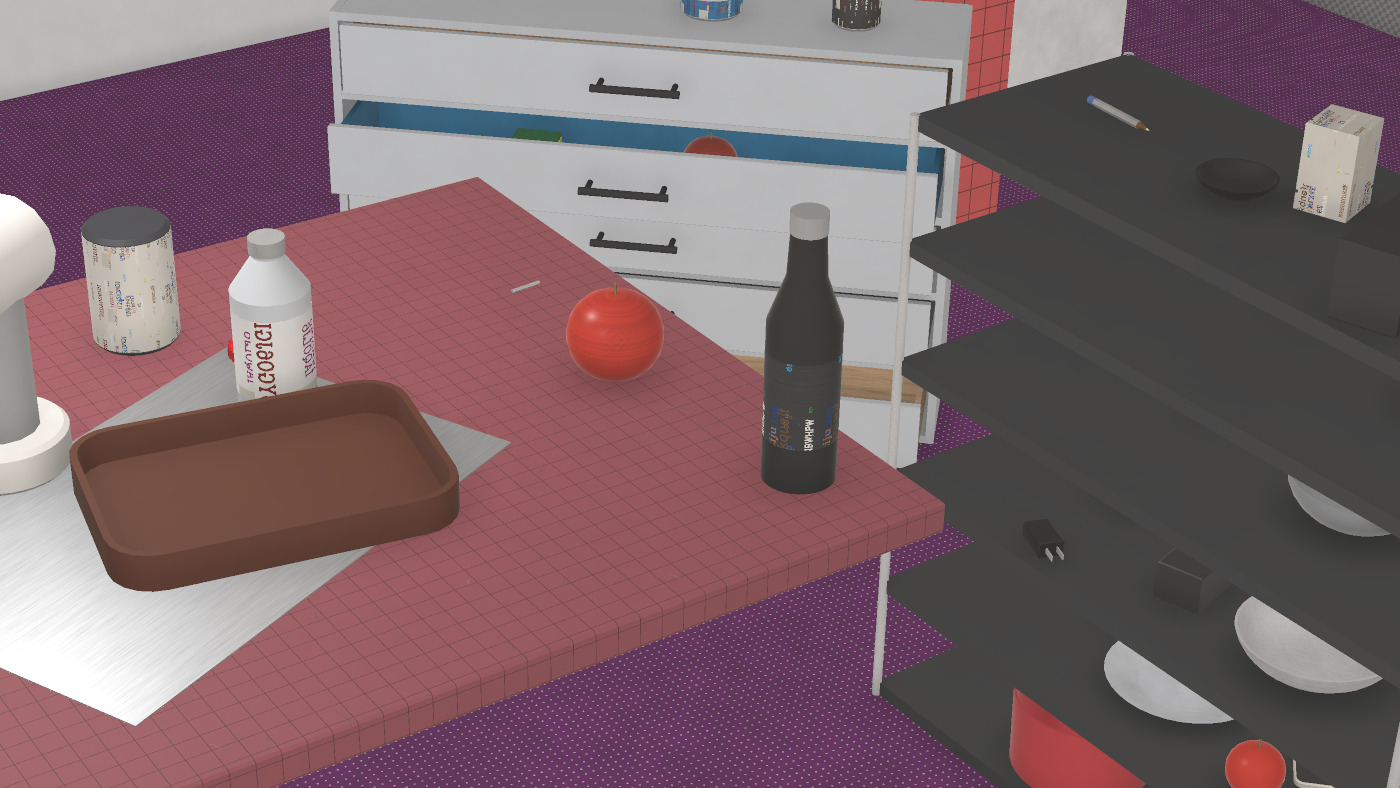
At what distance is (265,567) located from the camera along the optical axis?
1818mm

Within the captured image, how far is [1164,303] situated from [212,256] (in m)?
0.990

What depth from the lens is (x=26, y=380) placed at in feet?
6.208

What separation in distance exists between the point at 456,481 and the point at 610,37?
1.531 m

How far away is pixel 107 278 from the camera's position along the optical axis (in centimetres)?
206.0

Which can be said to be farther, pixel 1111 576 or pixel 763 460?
pixel 1111 576

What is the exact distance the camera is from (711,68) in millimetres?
3286

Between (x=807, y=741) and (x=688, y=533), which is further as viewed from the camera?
(x=807, y=741)

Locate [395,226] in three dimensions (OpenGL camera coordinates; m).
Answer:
(-0.289, 0.159, -2.329)

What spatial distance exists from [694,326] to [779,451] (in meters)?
1.578

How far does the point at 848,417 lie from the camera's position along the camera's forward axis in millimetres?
3415

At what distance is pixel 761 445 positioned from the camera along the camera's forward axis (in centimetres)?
193.9

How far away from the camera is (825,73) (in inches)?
128.49

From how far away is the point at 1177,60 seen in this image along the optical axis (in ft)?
15.842

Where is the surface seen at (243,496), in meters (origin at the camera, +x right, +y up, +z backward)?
(-0.353, -0.079, -1.900)

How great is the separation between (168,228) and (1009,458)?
1165mm

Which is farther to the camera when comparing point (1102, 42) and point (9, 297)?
point (1102, 42)

